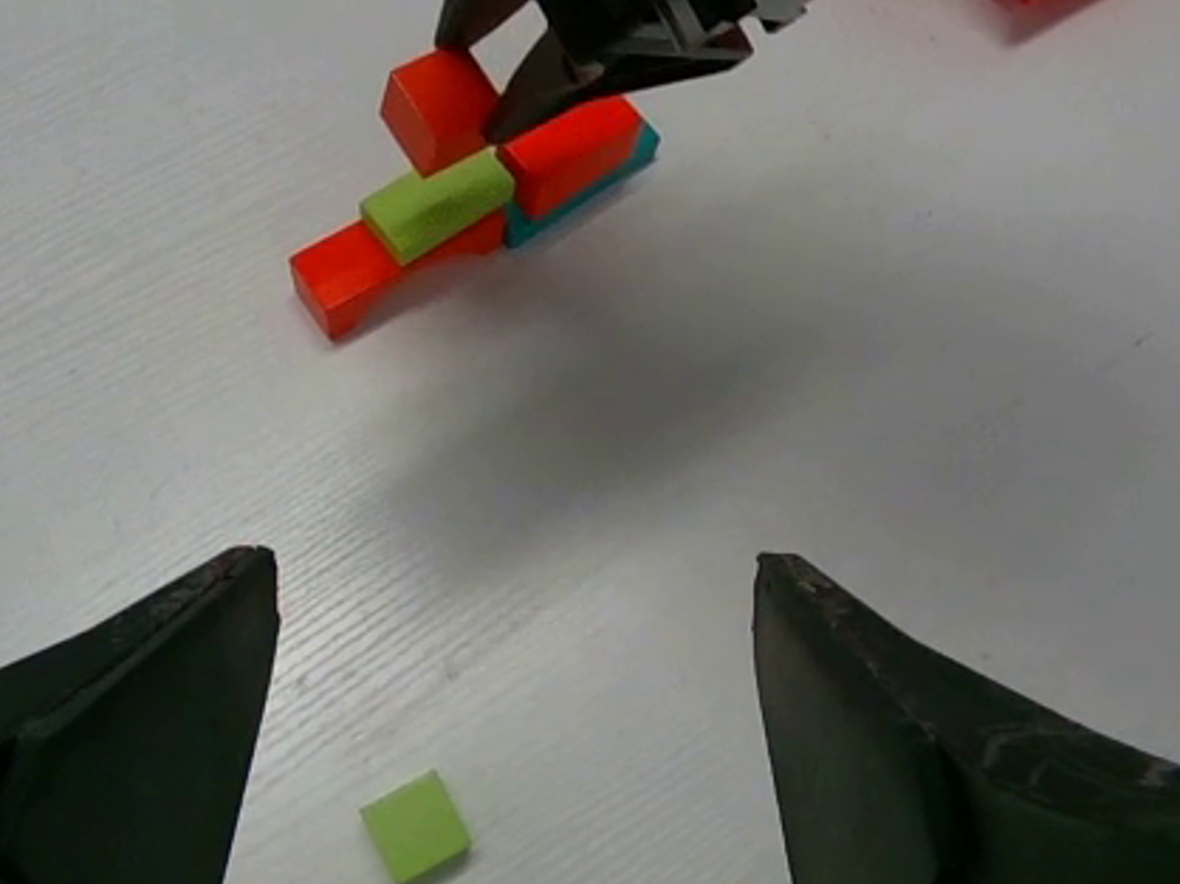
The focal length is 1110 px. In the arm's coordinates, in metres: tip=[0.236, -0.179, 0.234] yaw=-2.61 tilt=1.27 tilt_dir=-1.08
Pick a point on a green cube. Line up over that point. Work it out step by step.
Green cube: pixel (416, 828)
Spot straight below the gripper: (434, 763)
Gap right in the picture ≈ -0.005 m
Gap up in the picture ≈ -0.021 m
Picture right, in the arm's axes = (cos(yaw), sin(yaw)) = (cos(-2.61), sin(-2.61)) = (-0.862, -0.507)
Picture up, in the arm's axes = (-sin(yaw), cos(yaw)) = (0.507, -0.862)
Move = gap right * picture right + gap up * picture up = -0.005 * (-0.862, -0.507) + (-0.021) * (0.507, -0.862) = (-0.006, 0.021) m
New position = tip + move = (0.236, -0.179) + (-0.006, 0.021) = (0.230, -0.158) m
Distance to move = sqrt((-0.006)^2 + 0.021^2) = 0.022 m
Lined up before the move (within 0.02 m)? 0.022 >= 0.02, so no
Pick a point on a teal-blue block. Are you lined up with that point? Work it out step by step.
Teal-blue block: pixel (523, 230)
Spot straight below the gripper: (434, 763)
Gap right in the picture ≈ 0.022 m
Gap up in the picture ≈ 0.192 m
Picture right, in the arm's axes = (cos(yaw), sin(yaw)) = (cos(-2.61), sin(-2.61)) = (-0.862, -0.507)
Picture up, in the arm's axes = (-sin(yaw), cos(yaw)) = (0.507, -0.862)
Move = gap right * picture right + gap up * picture up = 0.022 * (-0.862, -0.507) + 0.192 * (0.507, -0.862) = (0.078, -0.177) m
New position = tip + move = (0.236, -0.179) + (0.078, -0.177) = (0.314, -0.356) m
Distance to move = sqrt(0.078^2 + (-0.177)^2) = 0.193 m
Lined up (within 0.02 m)? 0.193 >= 0.02, so no
